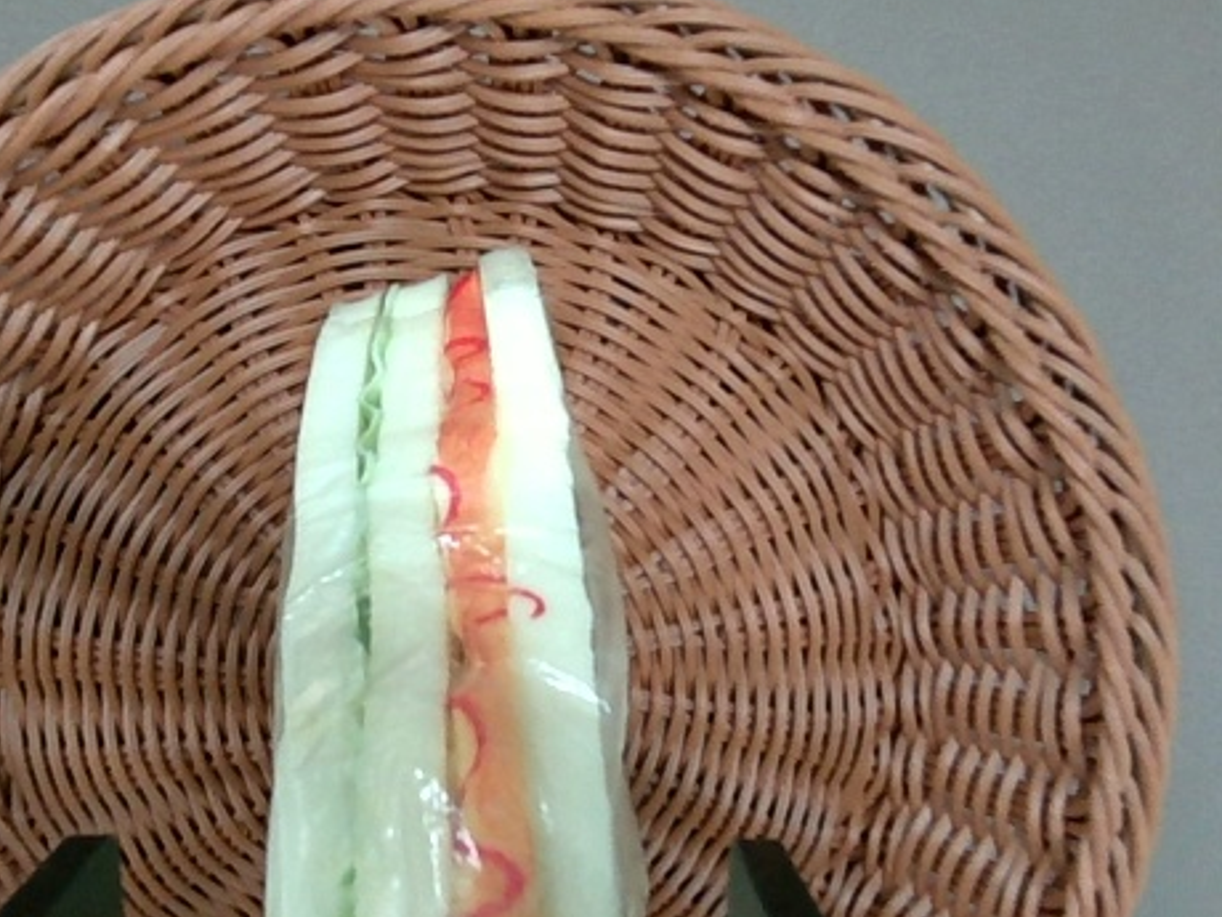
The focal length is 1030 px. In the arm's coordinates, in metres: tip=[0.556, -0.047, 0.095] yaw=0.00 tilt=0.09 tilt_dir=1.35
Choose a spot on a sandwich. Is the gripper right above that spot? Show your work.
Sandwich: pixel (444, 673)
Where the gripper would land: (432, 854)
Gap right in the picture ~ 0.003 m
Gap up in the picture ~ 0.032 m
Picture right, in the arm's axes = (cos(yaw), sin(yaw)) = (cos(0.00), sin(0.00)) = (1.000, 0.000)
Picture up, in the arm's axes = (-sin(yaw), cos(yaw)) = (0.000, 1.000)
Move = gap right * picture right + gap up * picture up = 0.003 * (1.000, 0.000) + 0.032 * (0.000, 1.000) = (0.003, 0.032) m
New position = tip + move = (0.556, -0.047) + (0.003, 0.032) = (0.559, -0.015) m
Length of the move = sqrt(0.003**2 + 0.032**2) = 0.032 m
Lined up (within 0.02 m)? 0.032 >= 0.02, so no
